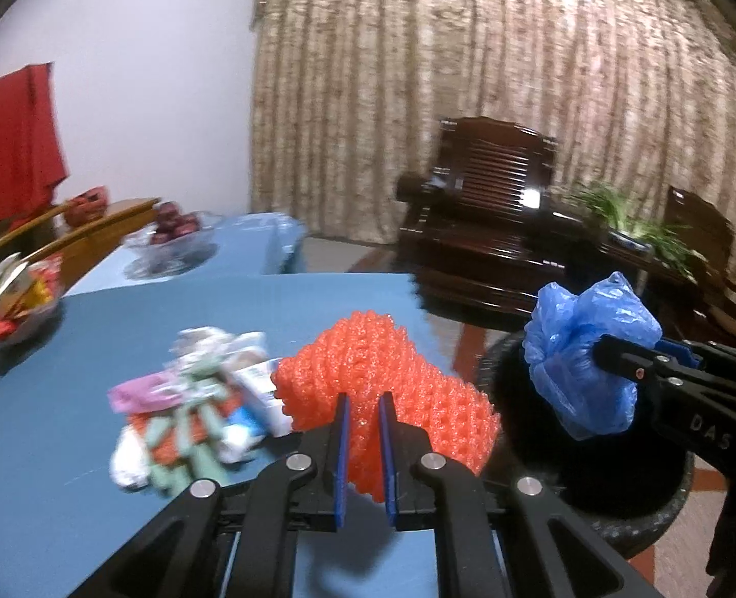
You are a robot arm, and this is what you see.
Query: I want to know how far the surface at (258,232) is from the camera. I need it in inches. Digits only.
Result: 34.2
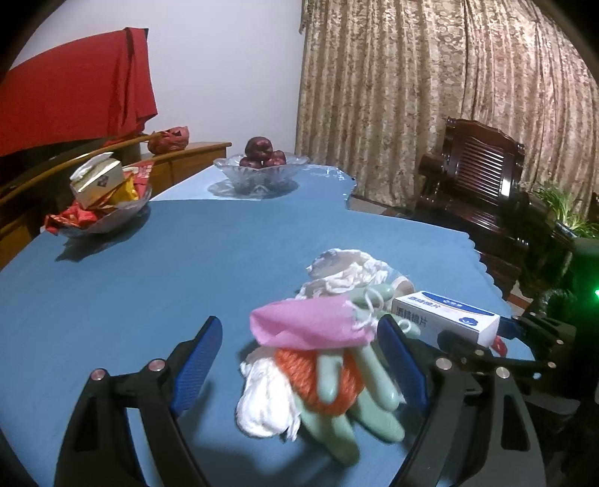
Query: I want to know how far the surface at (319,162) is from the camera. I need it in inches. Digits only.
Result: 90.5
